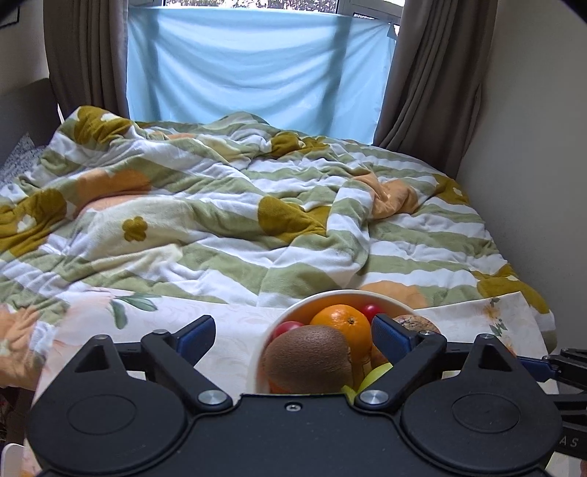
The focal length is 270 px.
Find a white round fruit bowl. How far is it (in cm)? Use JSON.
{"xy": [302, 312], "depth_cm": 25.3}
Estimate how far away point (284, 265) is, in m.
0.517
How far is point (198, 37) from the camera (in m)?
0.921
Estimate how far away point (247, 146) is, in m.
0.888
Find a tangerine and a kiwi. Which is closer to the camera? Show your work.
Tangerine: at (345, 318), depth: about 22.9 cm
Kiwi: at (306, 360), depth: about 17.6 cm
Depths: 17.6 < 22.9
Answer: kiwi
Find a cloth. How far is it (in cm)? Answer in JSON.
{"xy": [433, 93], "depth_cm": 98.1}
